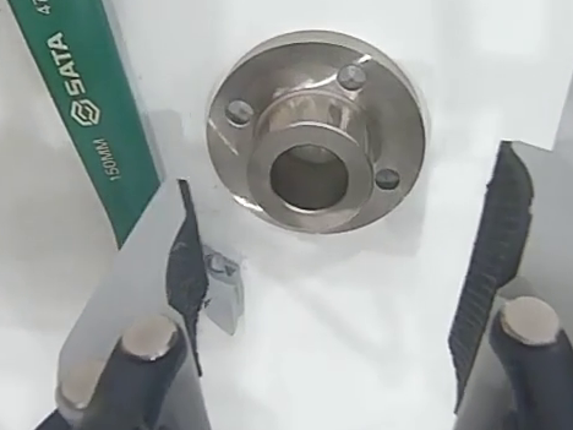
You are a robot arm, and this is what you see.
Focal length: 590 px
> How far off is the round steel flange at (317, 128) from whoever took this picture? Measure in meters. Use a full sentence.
The round steel flange at (317, 128) is at a depth of 0.138 m.
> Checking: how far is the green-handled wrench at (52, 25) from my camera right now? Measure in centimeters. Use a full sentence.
In this image, the depth of the green-handled wrench at (52, 25) is roughly 13.6 cm.
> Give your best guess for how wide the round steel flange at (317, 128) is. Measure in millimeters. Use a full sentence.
The round steel flange at (317, 128) is roughly 56 mm across.
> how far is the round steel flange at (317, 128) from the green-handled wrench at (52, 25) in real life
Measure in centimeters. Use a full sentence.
The segment joining the green-handled wrench at (52, 25) and the round steel flange at (317, 128) has a length of 6.6 cm.
